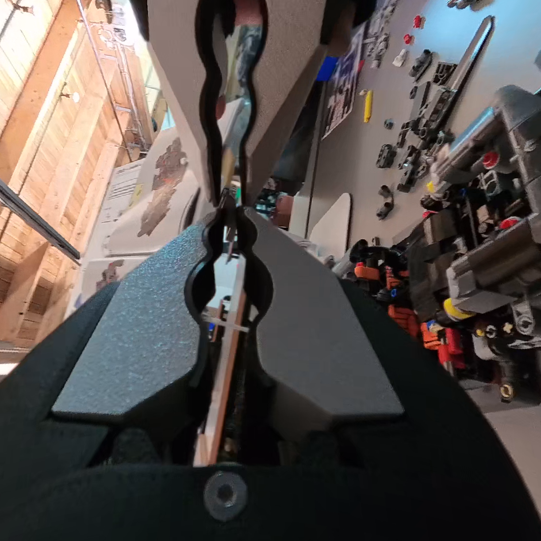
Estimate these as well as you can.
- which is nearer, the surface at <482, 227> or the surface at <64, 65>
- The surface at <482, 227>
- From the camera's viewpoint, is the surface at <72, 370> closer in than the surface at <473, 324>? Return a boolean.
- True
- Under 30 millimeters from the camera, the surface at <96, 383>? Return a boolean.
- False
